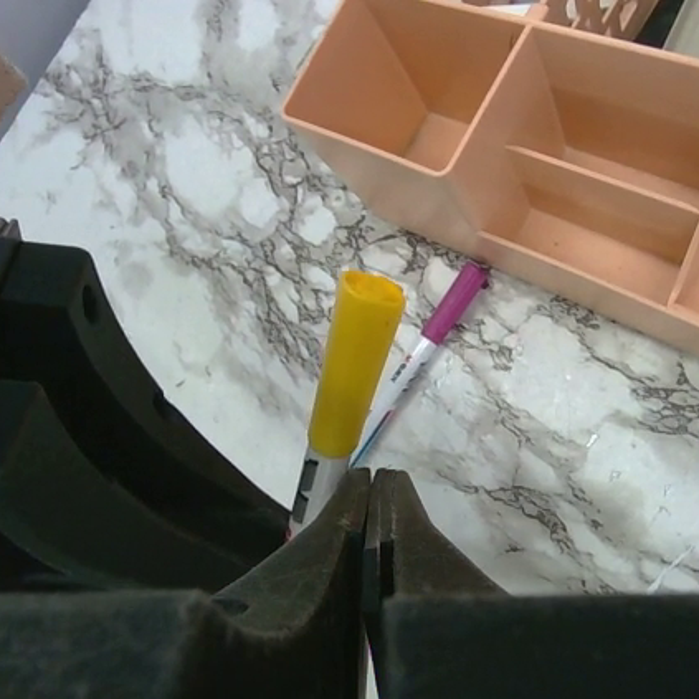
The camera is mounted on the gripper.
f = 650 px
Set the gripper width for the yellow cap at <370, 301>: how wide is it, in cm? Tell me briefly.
Looks like 1.1 cm.
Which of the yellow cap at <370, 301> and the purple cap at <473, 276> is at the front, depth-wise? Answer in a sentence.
I'd say the yellow cap.
